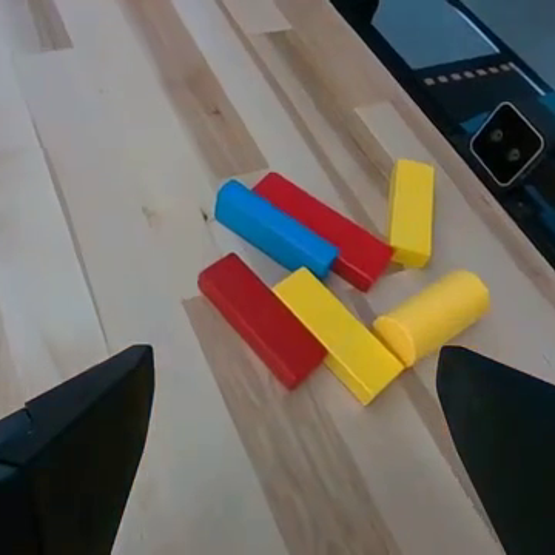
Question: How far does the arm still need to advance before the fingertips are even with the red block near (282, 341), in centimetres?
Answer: Approx. 12.8 cm.

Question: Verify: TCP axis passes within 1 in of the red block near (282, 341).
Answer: No.

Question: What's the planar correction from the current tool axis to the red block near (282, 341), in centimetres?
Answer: 0.5 cm to the right; 5.7 cm down.

